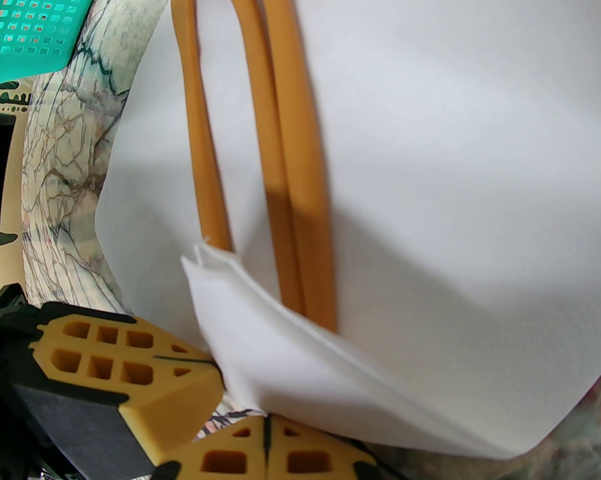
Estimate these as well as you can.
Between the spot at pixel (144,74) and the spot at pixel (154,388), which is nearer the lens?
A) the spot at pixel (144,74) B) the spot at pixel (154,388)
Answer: B
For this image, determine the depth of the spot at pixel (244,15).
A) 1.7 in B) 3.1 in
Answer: B
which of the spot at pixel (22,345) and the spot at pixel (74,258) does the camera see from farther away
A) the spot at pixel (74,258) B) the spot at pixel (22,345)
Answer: A
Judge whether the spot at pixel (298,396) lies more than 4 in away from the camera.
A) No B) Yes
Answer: A
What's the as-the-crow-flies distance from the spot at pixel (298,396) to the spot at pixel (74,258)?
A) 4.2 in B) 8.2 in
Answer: B
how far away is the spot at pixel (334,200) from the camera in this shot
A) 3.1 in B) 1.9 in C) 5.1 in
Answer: A
